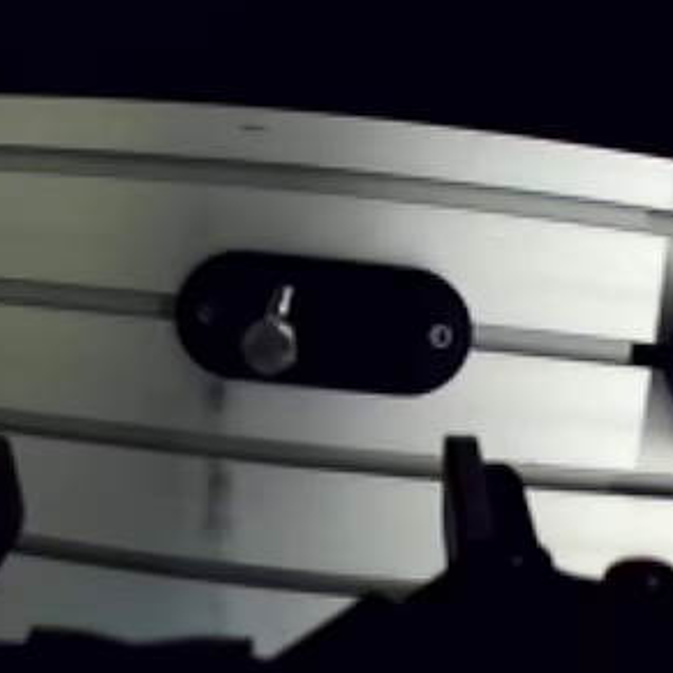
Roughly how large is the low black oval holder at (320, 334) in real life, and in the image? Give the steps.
Physical size ~ 10.4 cm
Opposite edges: (176, 308), (470, 339)
Size in the image = sqrt((470 - 176)**2 + (339 - 308)**2) = 296 px
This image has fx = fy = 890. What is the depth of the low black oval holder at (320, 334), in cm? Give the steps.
Depth = focal length * physical size / size in the image = 890 * 10.4 / 296 = 31.3 cm
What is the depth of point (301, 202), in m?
0.311
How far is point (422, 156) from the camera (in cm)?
31.0
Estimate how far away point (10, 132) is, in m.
0.305
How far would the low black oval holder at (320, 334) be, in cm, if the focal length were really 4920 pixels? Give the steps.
Depth = focal length * physical size / size in the image = 4920 * 10.4 / 296 = 172.9 cm
